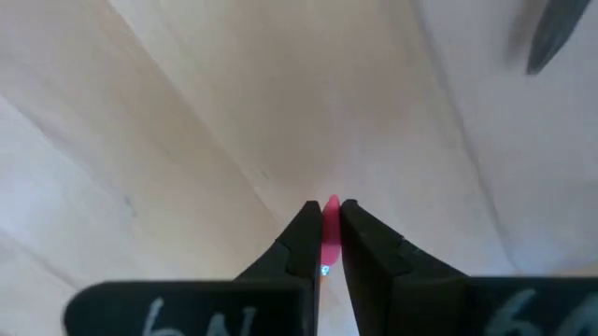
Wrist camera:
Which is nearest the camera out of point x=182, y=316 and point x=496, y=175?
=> Point x=182, y=316.
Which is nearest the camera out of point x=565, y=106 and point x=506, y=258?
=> Point x=565, y=106.
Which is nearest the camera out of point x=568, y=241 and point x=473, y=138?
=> Point x=473, y=138.
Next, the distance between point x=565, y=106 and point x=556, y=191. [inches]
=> 1.8 in.
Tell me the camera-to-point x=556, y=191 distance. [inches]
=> 5.8 in.
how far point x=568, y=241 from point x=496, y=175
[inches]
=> 2.8 in.
